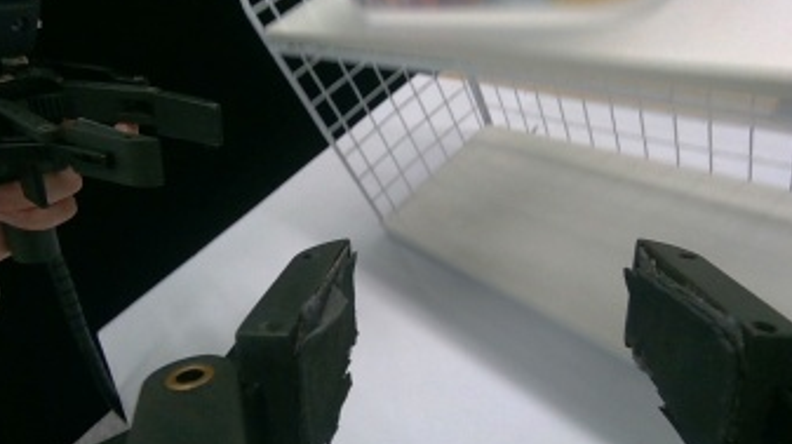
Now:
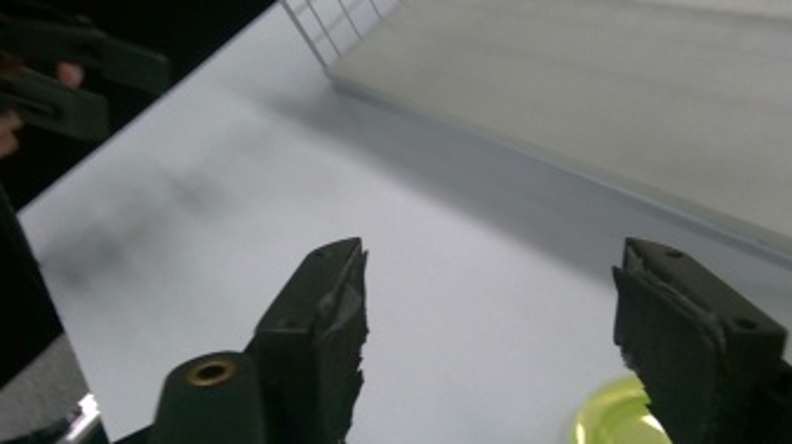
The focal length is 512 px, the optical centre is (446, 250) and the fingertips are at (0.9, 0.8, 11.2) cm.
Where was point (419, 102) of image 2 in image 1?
[467, 266]
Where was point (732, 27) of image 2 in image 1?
[744, 223]
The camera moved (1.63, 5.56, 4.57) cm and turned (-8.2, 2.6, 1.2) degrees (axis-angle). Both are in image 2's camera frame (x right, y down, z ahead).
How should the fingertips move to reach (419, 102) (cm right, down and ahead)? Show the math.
Same point in image 1: (467, 266)
Lens distortion: small
Corrected for the turn = (467, 266) rotated by (8.2, -2.6, -1.2) degrees = (443, 192)
Parallax in y = 192 − 102 = 90 px
Pixels from centre = 192 − 250 = -58 px
Depth = (focal length × move down − pixels from centre × move ahead) / parallax = (512 × 5.56 − (-58) × 4.57) / 90 = (2846.72 − (-265.06)) / 90 = 3111.78 / 90 = 34.6 cm
Right of the camera = (x − centre x) × depth / focal length = (419 − 446) × 34.6 / 512 = -1.8 cm
Down from the camera = (y − centre y) × depth / focal length = (102 − 250) × 34.6 / 512 = -10.0 cm
Offset = (right, down, depth) − fingertips = (-1.8, -10.0, 34.6) − (0.9, 0.8, 11.2) = (-2.7, -10.8, 23.4) cm
Is that point where the fingertips would close? no
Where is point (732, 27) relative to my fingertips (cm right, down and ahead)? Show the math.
Same point in image 1: (744, 223)
Lens distortion: small
Corrected for the turn = (744, 223) rotated by (8.2, -2.6, -1.2) degrees = (717, 144)
Parallax in y = 144 − 27 = 117 px
Pixels from centre = 144 − 250 = -106 px
Depth = (focal length × move down − pixels from centre × move ahead) / parallax = (512 × 5.56 − (-106) × 4.57) / 117 = (2846.72 − (-484.42)) / 117 = 3331.14 / 117 = 28.5 cm
Right of the camera ≈ 16.1 cm
Down from the camera ≈ -12.6 cm
Offset = (right, down, depth) − fingertips = (16.1, -12.6, 28.5) − (0.9, 0.8, 11.2) = (15.2, -13.4, 17.3) cm
Is that point where the fingertips would close? no
